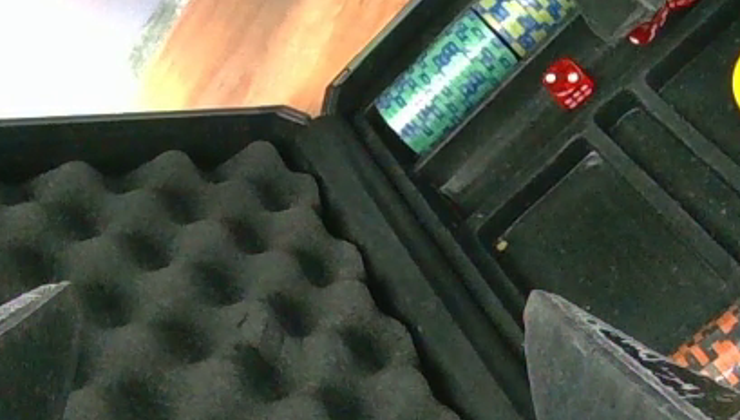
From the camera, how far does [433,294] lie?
33.3 centimetres

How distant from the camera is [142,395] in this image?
0.280 m

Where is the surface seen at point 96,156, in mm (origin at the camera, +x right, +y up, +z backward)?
(-130, 25, -366)

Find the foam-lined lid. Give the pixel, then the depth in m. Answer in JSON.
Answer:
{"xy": [201, 321], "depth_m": 0.316}

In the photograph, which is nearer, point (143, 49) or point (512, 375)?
point (512, 375)

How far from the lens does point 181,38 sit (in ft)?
1.901

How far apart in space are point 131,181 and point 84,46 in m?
0.305

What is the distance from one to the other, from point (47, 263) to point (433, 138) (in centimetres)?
19.3

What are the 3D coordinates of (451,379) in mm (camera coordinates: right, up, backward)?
(33, -68, -317)

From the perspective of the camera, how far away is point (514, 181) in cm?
37.4

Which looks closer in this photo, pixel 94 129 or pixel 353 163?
pixel 94 129

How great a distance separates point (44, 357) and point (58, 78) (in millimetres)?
549

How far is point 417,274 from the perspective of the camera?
1.119 feet

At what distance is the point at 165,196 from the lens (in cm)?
36.4

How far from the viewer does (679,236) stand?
1.097 feet

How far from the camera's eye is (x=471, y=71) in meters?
0.387

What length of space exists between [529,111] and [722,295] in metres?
0.131

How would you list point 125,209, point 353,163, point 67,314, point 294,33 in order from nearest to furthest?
1. point 67,314
2. point 125,209
3. point 353,163
4. point 294,33
